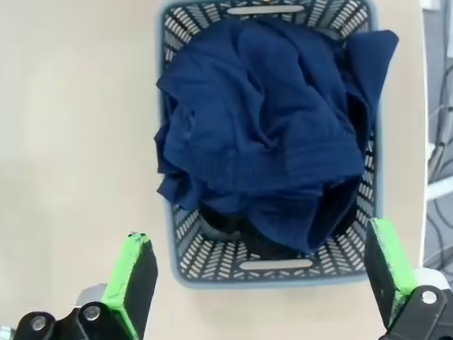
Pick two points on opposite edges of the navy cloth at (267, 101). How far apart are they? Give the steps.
True size: about 19.1 cm
Edges: (238, 215), (288, 23)
Apparent size = sqrt((288 - 238)^2 + (215 - 23)^2) = 198 px
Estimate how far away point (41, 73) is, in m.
0.475
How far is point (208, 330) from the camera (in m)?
0.517
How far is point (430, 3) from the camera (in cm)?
129.7
